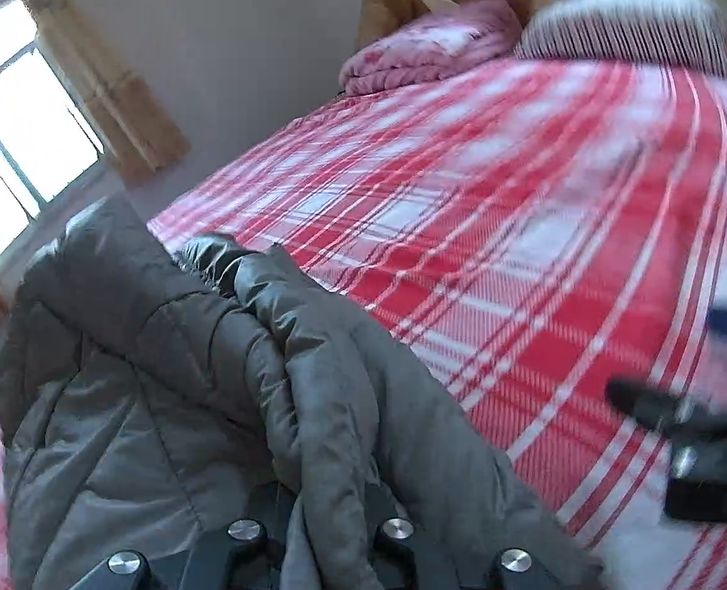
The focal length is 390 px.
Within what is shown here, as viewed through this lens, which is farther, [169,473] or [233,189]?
[233,189]

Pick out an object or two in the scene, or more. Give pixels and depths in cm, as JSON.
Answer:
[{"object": "grey padded jacket", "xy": [156, 396], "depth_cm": 15.1}]

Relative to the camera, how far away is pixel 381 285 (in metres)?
0.308

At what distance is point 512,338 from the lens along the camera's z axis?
0.218 m

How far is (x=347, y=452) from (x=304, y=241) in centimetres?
35.8

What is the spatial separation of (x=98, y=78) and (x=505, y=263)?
217.2 centimetres

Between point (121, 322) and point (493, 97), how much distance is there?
64.6cm

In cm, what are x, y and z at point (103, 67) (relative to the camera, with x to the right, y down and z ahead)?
(-126.4, -126.6, 145.2)

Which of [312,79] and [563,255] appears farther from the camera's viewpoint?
[312,79]

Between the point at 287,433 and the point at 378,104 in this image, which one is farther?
the point at 378,104

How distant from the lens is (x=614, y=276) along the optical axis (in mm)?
217

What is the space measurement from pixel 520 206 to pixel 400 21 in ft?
4.792

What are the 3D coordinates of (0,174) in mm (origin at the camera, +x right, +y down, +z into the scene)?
(-1929, -788, 1389)

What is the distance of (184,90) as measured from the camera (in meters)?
1.812

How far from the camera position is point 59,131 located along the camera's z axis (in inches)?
61.29

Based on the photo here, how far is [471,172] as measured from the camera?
39.7 centimetres

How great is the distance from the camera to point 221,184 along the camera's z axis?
35.72 inches

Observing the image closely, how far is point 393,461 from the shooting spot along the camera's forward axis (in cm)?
11.6
